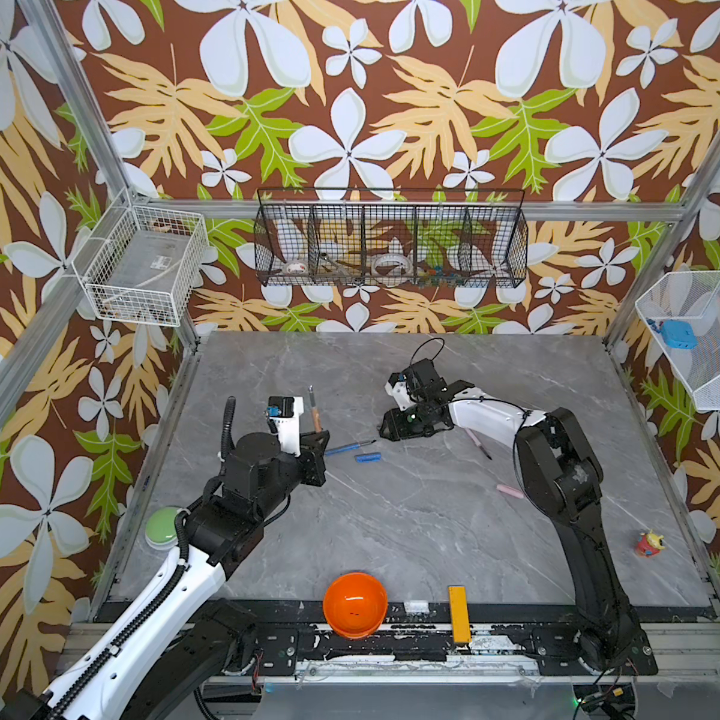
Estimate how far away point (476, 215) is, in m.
0.941
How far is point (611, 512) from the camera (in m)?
0.917
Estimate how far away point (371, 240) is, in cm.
99.1
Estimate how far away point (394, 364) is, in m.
1.179
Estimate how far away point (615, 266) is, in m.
1.085
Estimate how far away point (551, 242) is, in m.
1.036
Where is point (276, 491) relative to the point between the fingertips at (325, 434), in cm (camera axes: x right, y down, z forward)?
-5.1, 6.3, -14.8
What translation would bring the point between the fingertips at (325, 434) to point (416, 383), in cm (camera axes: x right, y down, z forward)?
16.6, -8.9, 10.5
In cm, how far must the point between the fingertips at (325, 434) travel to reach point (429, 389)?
22.3
